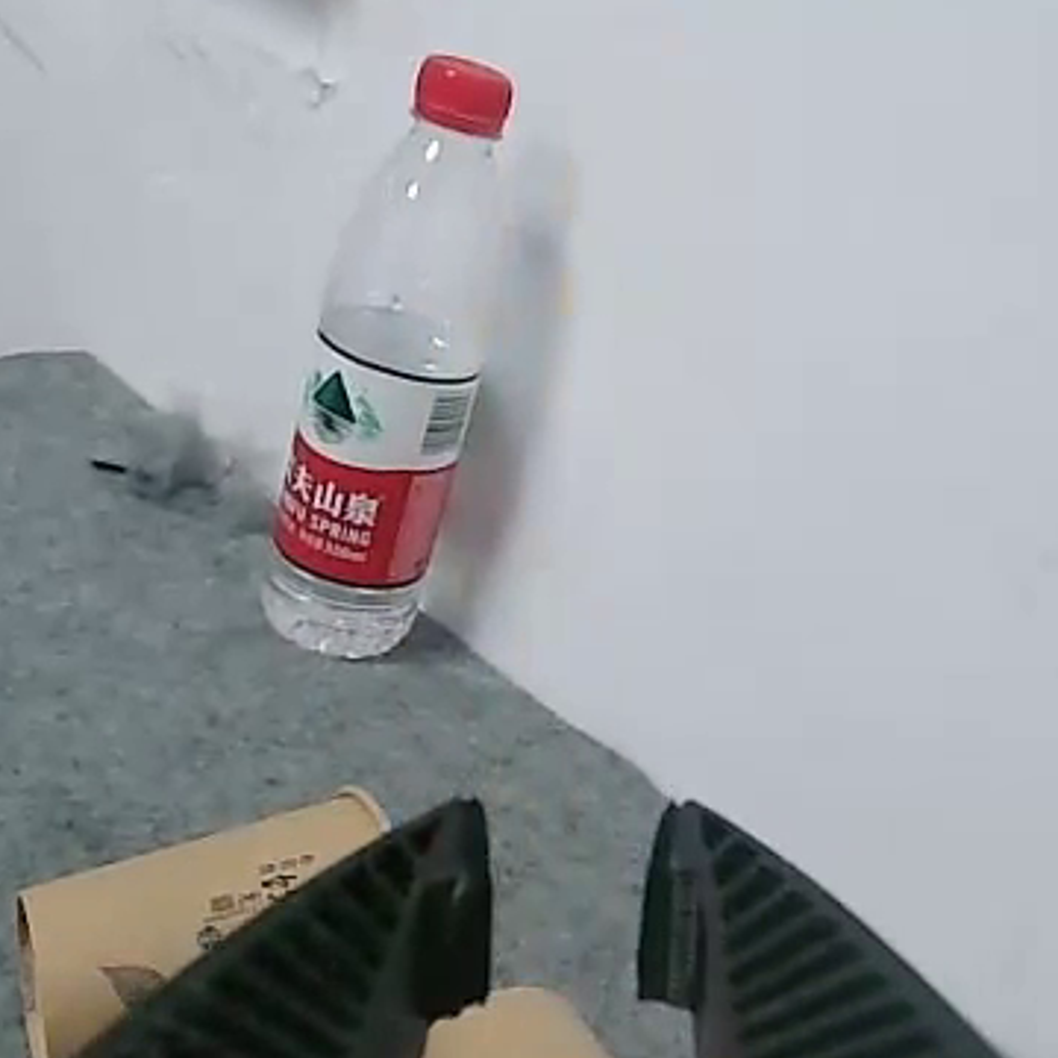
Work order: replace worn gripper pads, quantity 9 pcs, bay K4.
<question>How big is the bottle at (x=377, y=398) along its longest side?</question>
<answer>23.7 cm</answer>
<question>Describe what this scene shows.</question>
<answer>A clear plastic bottle with a red cap and a red and white label stands on a speckled grey-green surface beside a pale wall. A tan, cardboard-coloured object with dark printing lies nearer the camera. Two dark, ribbed gripper fingers reach in from the bottom edge.</answer>
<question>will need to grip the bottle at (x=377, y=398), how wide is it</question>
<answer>6.4 cm</answer>
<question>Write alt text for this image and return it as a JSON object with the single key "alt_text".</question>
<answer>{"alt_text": "Two dark ribbed gripper fingers in front of a red-capped plastic bottle standing by a pale wall, with a tan printed object nearby."}</answer>
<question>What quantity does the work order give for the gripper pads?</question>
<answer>9 pcs</answer>
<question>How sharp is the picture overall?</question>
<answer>It is a little soft, with smeared fine detail that looks like video compression.</answer>
